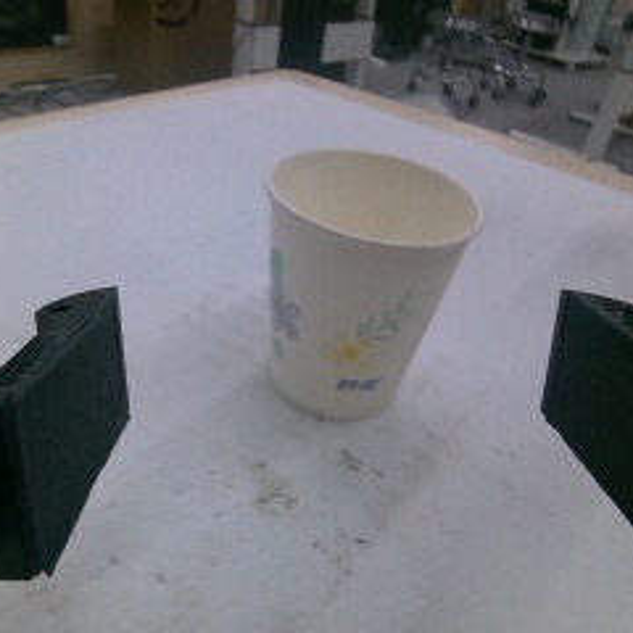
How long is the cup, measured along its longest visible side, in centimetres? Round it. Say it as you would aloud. ten centimetres
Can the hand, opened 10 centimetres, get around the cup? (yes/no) yes
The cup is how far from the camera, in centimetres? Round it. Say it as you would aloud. seventeen centimetres
